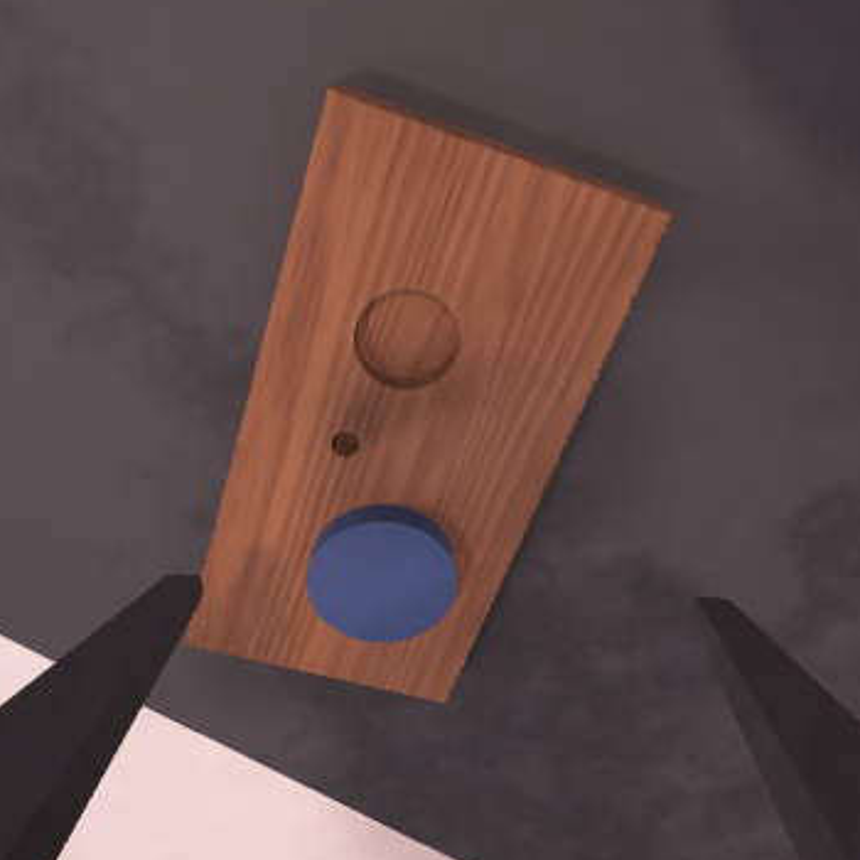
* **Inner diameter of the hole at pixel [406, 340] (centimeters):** 2
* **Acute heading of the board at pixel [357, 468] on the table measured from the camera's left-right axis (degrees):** 71
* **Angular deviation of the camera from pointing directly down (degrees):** 26
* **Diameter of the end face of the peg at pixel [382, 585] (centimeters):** 3
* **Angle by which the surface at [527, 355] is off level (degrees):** 0
